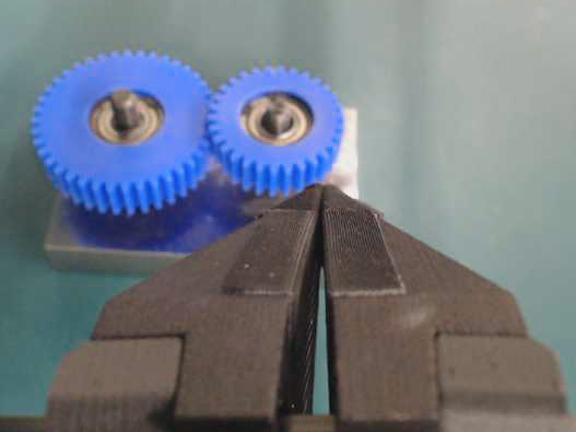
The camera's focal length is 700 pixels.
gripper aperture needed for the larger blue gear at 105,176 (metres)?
0.075 m
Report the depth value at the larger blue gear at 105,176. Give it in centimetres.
29.6 cm
